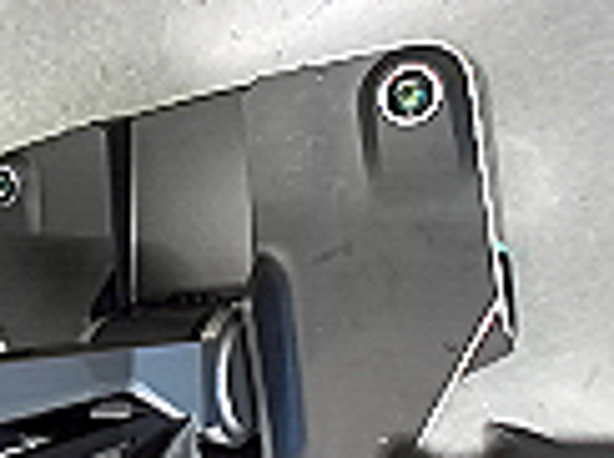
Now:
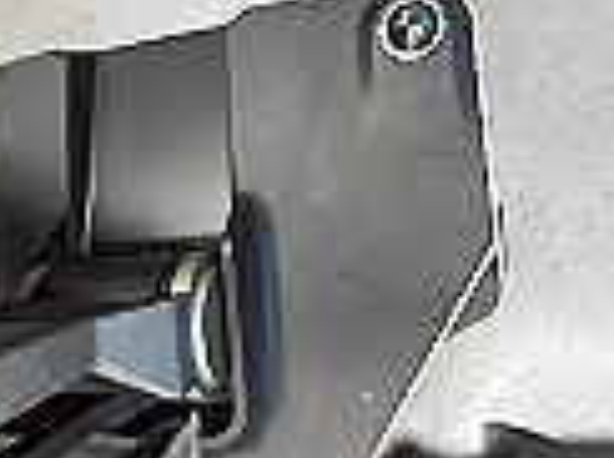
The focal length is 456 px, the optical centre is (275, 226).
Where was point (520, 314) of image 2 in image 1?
hidden
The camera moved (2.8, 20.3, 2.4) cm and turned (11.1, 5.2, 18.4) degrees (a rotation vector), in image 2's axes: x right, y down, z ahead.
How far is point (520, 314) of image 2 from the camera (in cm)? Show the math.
Same point in image 1: hidden, so can't triangulate
Estimated depth: about 62.7 cm
